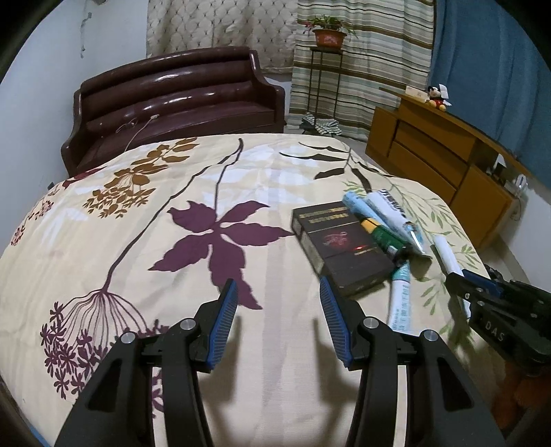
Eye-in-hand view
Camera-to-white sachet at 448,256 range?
17 centimetres

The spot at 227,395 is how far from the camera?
10 centimetres

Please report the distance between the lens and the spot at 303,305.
15 centimetres

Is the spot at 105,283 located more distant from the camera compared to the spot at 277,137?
no

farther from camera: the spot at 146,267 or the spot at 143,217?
the spot at 143,217

